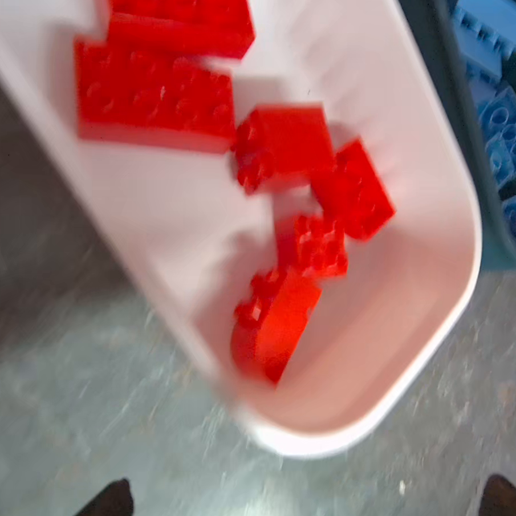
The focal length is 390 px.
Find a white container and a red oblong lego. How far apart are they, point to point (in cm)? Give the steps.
White container: at (183, 228), depth ≈ 17.8 cm
Red oblong lego: at (271, 316), depth ≈ 16.5 cm
Gap across the image ≈ 5.6 cm
Depth gap = 17.8 - 16.5 = 1.3 cm
Distance = sqrt(gap across the image^2 + depth gap^2) = sqrt(5.6^2 + 1.3^2) = 5.7 cm
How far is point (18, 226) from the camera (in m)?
0.150
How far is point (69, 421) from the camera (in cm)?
15.3
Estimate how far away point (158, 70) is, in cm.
15.8
